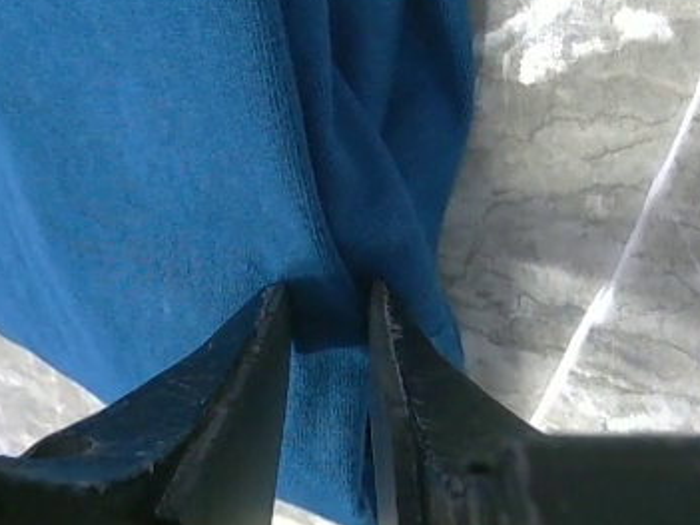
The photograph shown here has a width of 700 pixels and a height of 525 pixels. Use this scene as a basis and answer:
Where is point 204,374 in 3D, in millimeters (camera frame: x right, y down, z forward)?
(-18, 14, 101)

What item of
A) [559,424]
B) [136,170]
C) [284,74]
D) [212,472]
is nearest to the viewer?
[212,472]

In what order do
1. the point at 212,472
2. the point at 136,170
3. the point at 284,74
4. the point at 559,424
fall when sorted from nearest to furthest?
the point at 212,472
the point at 284,74
the point at 136,170
the point at 559,424

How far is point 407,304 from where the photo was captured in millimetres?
145

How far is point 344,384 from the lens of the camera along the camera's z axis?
15.0 centimetres

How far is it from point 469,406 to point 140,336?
10.2 cm

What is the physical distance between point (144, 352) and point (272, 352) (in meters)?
0.05

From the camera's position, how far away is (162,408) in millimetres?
89

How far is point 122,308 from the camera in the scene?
0.17 metres

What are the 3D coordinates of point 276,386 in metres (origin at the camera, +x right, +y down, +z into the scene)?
(-0.013, 0.021, 0.139)

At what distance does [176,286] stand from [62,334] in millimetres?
62

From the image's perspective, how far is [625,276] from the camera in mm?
144

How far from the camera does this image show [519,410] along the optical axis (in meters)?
0.18

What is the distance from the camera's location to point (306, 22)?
0.12 meters

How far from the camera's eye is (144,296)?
0.543 feet

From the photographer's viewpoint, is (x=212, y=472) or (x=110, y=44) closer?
(x=212, y=472)

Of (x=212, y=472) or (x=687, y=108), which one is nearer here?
(x=212, y=472)

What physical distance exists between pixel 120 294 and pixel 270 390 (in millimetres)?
53

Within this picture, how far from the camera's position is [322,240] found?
5.16 inches

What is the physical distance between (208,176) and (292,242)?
0.02 metres

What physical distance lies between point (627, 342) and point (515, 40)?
0.06 meters

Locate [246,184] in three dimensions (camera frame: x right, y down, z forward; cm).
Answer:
(-1.7, -1.3, 13.1)
